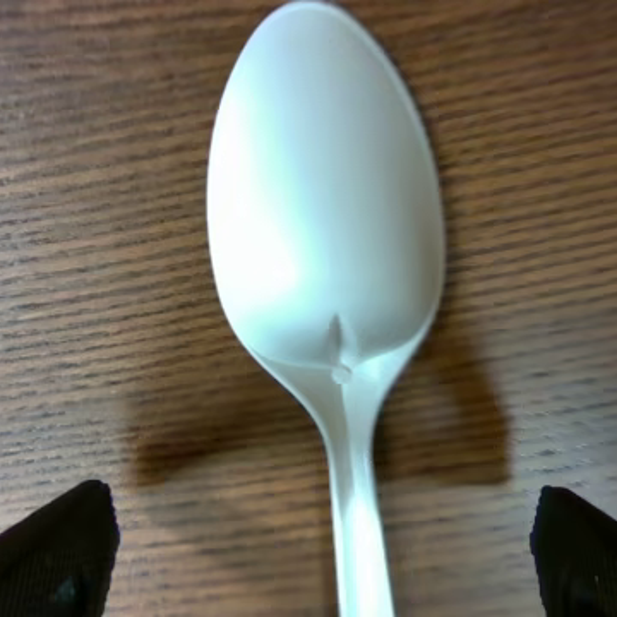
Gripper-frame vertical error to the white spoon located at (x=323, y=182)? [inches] up by 2.1
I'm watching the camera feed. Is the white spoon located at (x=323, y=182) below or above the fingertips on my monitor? above
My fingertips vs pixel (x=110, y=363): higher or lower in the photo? lower
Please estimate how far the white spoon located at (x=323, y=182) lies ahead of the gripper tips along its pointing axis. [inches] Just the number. 0.4
